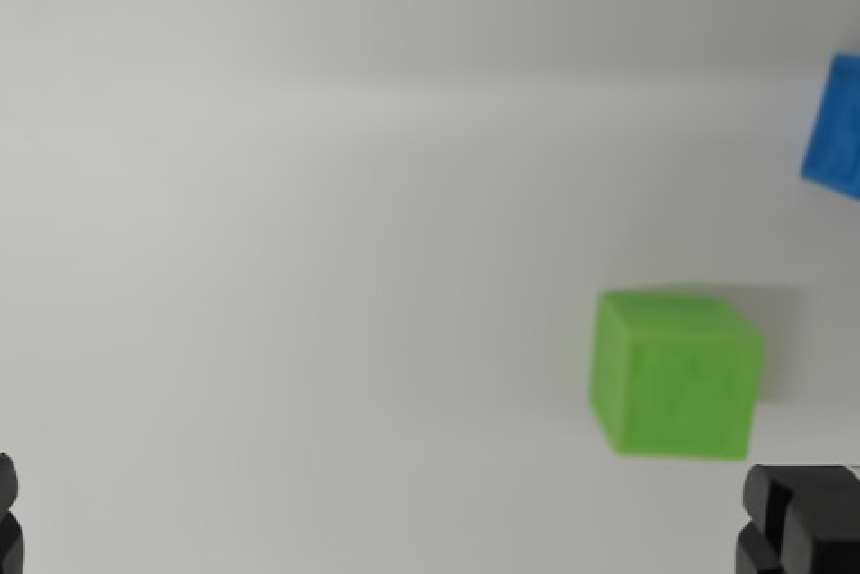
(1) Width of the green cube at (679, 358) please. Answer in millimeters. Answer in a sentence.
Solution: The green cube at (679, 358) is approximately 71 mm in width.
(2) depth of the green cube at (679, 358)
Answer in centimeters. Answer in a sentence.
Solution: The depth of the green cube at (679, 358) is 36.7 cm.
